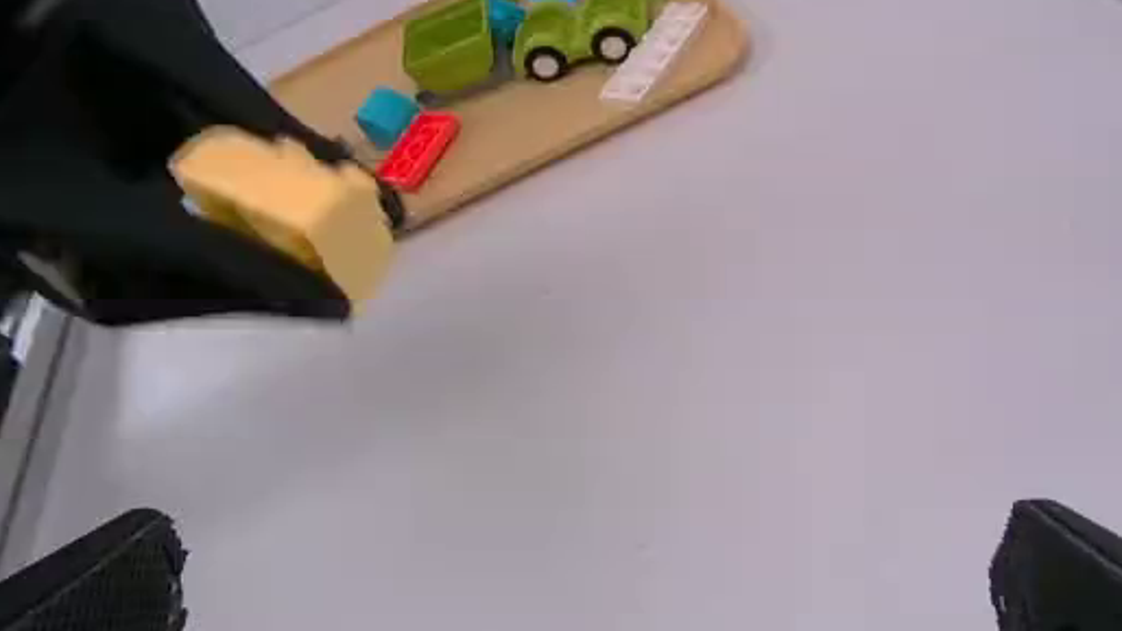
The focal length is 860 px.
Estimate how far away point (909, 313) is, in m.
0.375
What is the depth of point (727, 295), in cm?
41.7
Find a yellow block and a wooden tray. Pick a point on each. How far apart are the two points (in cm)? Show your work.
Yellow block: pixel (311, 208), depth: about 17.0 cm
Wooden tray: pixel (524, 125), depth: about 56.5 cm
Gap in the image plane: about 7.0 cm
Depth gap = 56.5 - 17.0 = 39.5 cm
Straight-line distance = sqrt(gap in the image plane^2 + depth gap^2) = sqrt(7.0^2 + 39.5^2) = 40.1 cm
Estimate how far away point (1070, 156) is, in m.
0.403
